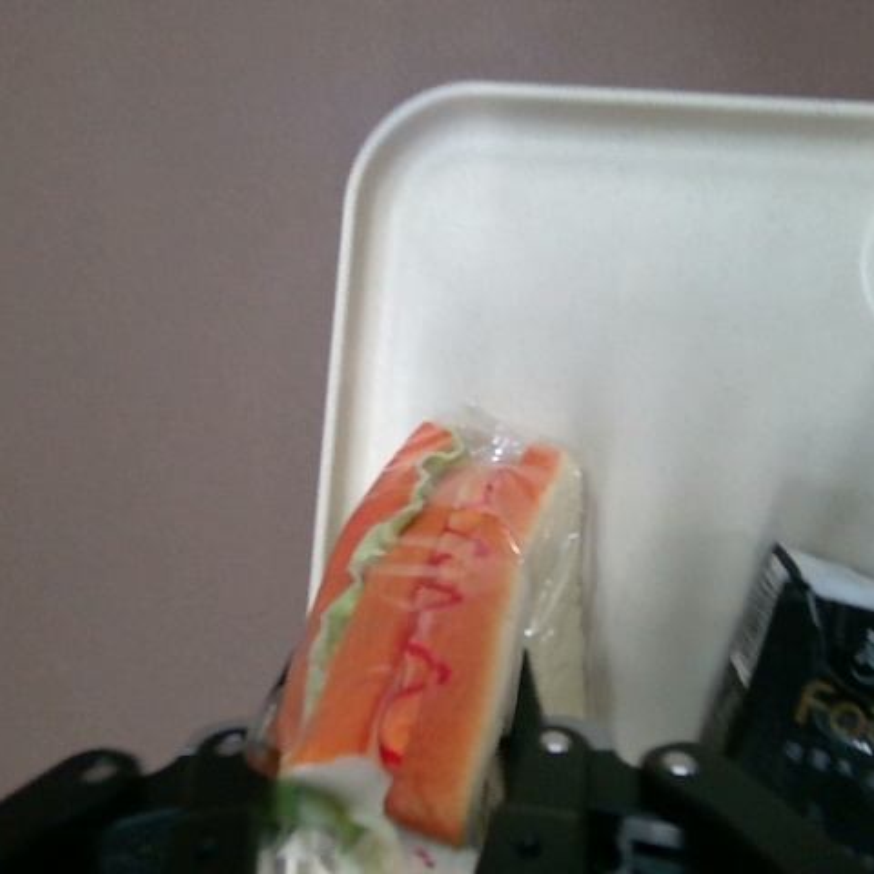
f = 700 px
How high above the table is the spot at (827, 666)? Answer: Approximately 2.9 centimetres
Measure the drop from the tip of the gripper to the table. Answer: Approximately 5.3 centimetres
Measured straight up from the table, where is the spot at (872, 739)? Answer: Approximately 3.0 centimetres
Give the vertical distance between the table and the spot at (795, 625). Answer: Approximately 2.8 centimetres
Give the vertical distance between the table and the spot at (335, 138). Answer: Approximately 0.0 centimetres
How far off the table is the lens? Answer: Approximately 20.1 centimetres
